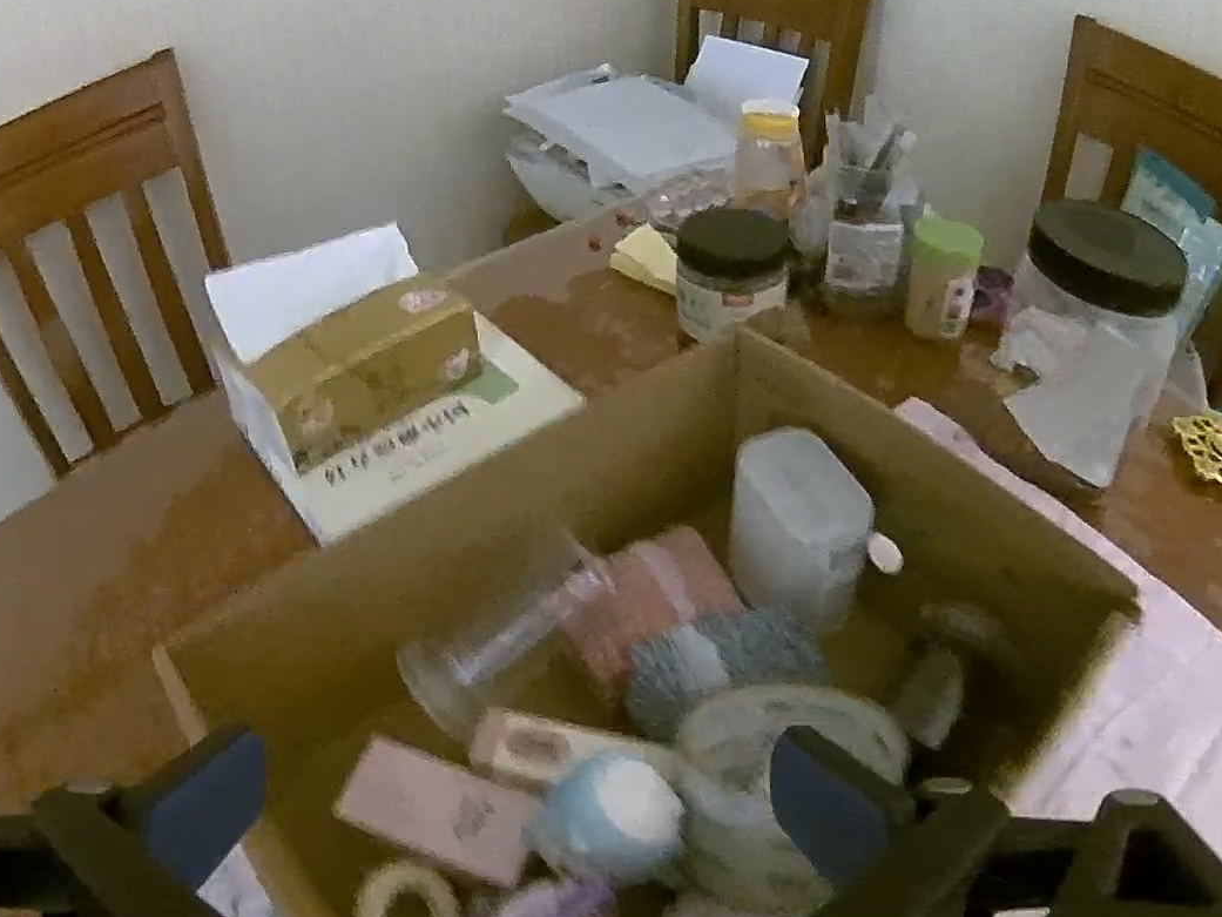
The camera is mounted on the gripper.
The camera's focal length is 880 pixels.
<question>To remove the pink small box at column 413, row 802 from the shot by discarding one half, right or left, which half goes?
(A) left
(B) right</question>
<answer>A</answer>
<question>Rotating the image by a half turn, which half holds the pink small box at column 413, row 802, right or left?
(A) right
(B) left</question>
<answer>A</answer>
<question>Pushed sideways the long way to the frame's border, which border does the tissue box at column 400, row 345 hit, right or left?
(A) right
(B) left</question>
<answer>A</answer>
